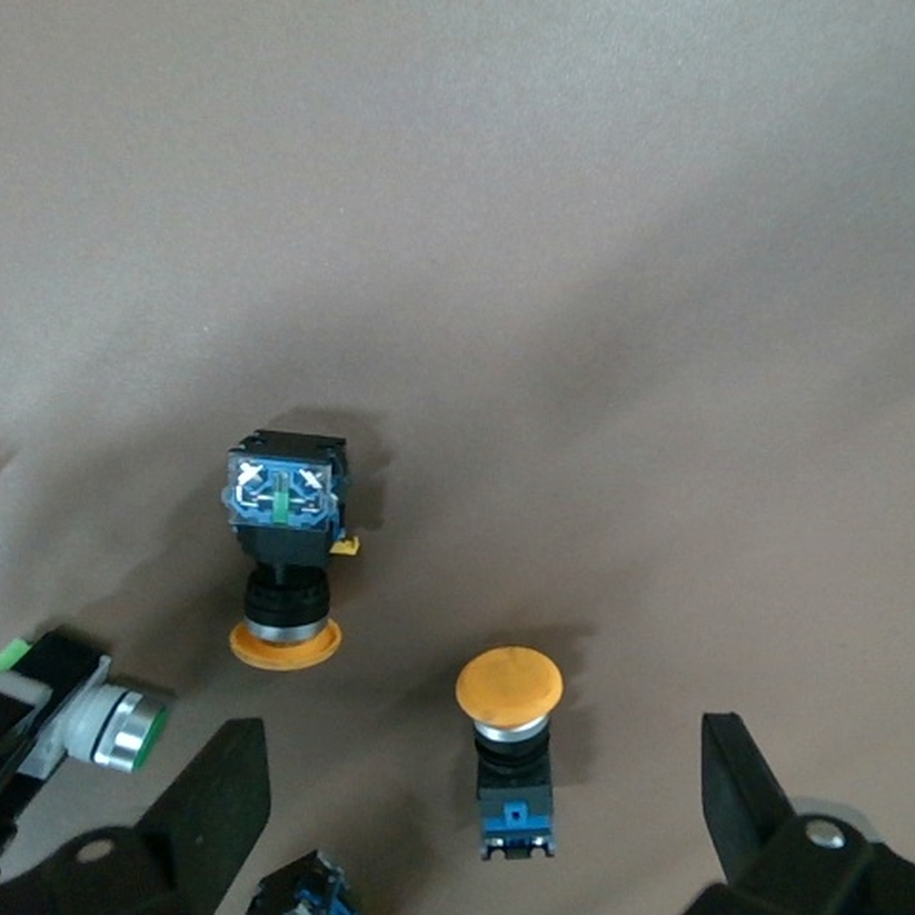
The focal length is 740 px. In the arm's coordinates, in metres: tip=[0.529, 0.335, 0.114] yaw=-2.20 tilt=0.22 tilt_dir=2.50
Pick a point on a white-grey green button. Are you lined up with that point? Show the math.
White-grey green button: at (82, 711)
Where the gripper would land: (502, 516)
Offset right in the image ≈ -0.150 m
Offset up in the image ≈ -0.059 m
Image right, in the arm's axes = (cos(yaw), sin(yaw)) = (cos(-2.20), sin(-2.20)) = (-0.589, -0.808)
Image up, in the arm's axes = (-sin(yaw), cos(yaw)) = (0.808, -0.589)
Move = offset right × image right + offset up × image up = -0.150 × (-0.589, -0.808) + (-0.059) × (0.808, -0.589) = (0.041, 0.156) m
New position = tip + move = (0.529, 0.335) + (0.041, 0.156) = (0.570, 0.491) m
Length of the move = √(0.041² + 0.156²) = 0.161 m
Lined up (within 0.02 m)? 0.161 ≥ 0.02, so no
